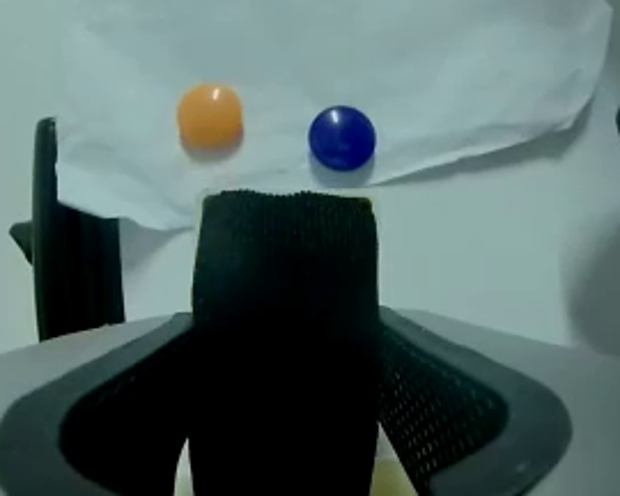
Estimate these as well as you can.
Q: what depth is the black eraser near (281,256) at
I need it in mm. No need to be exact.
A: ~95 millimeters
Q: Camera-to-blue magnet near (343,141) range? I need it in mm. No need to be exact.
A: ~139 millimeters
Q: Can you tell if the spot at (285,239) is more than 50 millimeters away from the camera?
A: yes
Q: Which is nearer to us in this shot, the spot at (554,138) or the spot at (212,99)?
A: the spot at (212,99)
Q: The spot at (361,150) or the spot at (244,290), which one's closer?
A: the spot at (244,290)
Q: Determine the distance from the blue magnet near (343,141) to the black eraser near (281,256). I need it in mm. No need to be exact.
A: ~67 millimeters
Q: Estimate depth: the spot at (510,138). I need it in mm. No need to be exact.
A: ~144 millimeters
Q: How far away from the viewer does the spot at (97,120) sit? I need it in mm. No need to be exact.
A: ~131 millimeters
